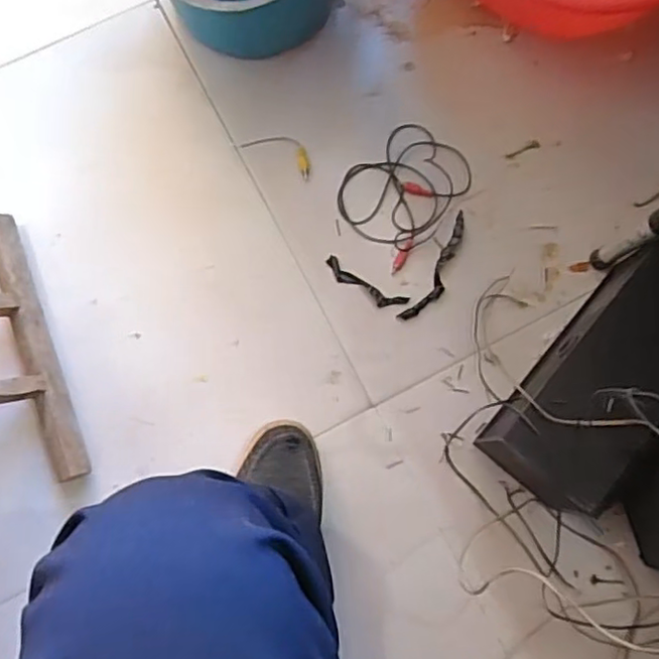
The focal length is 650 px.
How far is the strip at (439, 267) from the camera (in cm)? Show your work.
Edges: (463, 212), (399, 319)
True span ≈ 15.2 cm
Apparent span = √((463 - 399)² + (319 - 212)²) = 125 px
Distance from the camera = focal length × true span / apparent span = 650 × 15.2 / 125 = 79.0 cm
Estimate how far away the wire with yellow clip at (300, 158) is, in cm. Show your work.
Edges: (239, 145), (309, 178)
True span ≈ 9.7 cm
Apparent span = √((309 - 239)² + (178 - 145)²) = 77 px
Distance from the camera = focal length × true span / apparent span = 650 × 9.7 / 77 = 81.9 cm
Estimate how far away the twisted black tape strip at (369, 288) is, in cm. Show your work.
Edges: (325, 260), (405, 304)
True span ≈ 10.9 cm
Apparent span = √((405 - 325)² + (304 - 260)²) = 91 px
Distance from the camera = focal length × true span / apparent span = 650 × 10.9 / 91 = 77.9 cm
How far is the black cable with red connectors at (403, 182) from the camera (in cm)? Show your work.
Edges: (358, 235), (449, 144)
True span ≈ 15.8 cm
Apparent span = √((449 - 358)² + (235 - 144)²) = 129 px
Distance from the camera = focal length × true span / apparent span = 650 × 15.8 / 129 = 79.6 cm
